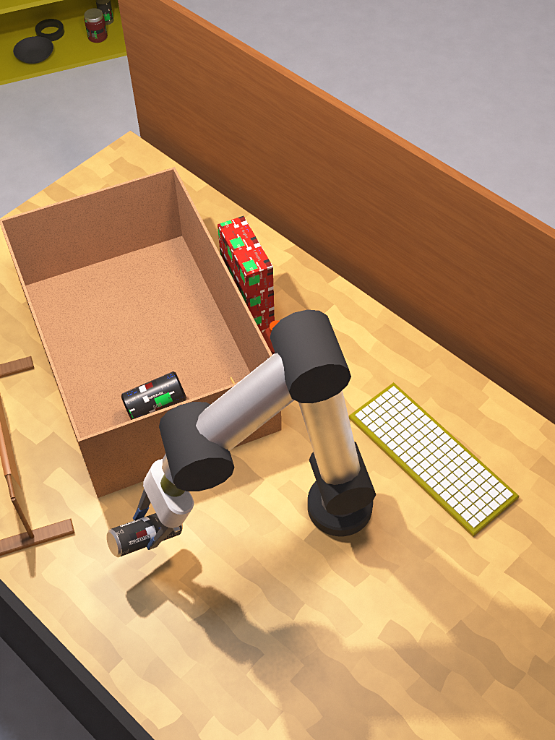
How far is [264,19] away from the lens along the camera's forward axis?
3955 millimetres

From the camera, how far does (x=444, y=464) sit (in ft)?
6.666

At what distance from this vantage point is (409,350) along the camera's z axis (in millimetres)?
2214

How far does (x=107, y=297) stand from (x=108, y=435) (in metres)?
0.538

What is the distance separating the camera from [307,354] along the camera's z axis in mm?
1488

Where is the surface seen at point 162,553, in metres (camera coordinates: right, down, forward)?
(-0.223, 0.354, 1.946)

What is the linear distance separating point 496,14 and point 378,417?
2.470 meters

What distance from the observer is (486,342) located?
2157mm

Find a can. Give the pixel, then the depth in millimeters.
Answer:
(154, 395), 2043 millimeters

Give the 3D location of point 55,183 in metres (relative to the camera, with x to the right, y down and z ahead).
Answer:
(-0.557, -0.468, 2.526)

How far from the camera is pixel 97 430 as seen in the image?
210.4 centimetres

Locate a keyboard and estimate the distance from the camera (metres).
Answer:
(433, 459), 2.037 metres

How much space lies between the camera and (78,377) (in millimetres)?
2182

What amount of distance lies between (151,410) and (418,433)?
0.548 m

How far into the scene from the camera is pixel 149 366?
7.207 ft

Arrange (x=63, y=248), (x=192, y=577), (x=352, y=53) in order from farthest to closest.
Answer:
(x=352, y=53), (x=63, y=248), (x=192, y=577)

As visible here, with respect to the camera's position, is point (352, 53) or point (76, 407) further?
point (352, 53)

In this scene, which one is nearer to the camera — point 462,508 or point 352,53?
point 462,508

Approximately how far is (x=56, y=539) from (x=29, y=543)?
50 millimetres
